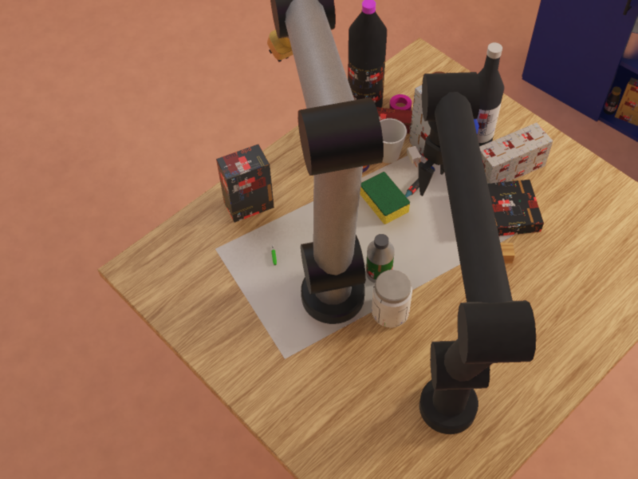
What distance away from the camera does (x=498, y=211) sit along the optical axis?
1.88 meters

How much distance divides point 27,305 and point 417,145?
57.28 inches

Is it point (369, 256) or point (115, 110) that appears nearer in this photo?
point (369, 256)

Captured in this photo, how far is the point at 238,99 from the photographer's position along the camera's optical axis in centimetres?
323.9

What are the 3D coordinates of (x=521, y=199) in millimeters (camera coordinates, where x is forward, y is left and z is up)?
(1892, -451, 88)

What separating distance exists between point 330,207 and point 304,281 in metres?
0.40

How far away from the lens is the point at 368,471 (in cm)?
158.5

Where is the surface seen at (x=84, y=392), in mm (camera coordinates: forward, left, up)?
(2568, 709, -463)

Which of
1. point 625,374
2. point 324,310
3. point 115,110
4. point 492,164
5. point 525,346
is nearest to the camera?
point 525,346

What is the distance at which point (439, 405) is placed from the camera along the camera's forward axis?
62.44 inches

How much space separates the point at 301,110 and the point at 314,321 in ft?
2.03

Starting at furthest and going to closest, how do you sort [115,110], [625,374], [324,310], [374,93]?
[115,110] > [625,374] > [374,93] > [324,310]

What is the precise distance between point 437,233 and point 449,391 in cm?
46.4

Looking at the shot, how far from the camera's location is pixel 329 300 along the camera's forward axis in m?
1.73

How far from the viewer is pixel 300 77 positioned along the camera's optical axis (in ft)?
4.68

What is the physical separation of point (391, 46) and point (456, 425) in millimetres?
2113

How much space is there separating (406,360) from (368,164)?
1.862 feet

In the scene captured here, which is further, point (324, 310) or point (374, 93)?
point (374, 93)

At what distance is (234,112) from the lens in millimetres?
3200

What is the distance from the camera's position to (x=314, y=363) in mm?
1711

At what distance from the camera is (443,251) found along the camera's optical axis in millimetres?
1857

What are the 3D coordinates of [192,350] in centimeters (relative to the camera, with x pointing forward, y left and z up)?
(173.2, 25.8, -22.7)

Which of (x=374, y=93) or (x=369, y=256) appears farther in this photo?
(x=374, y=93)
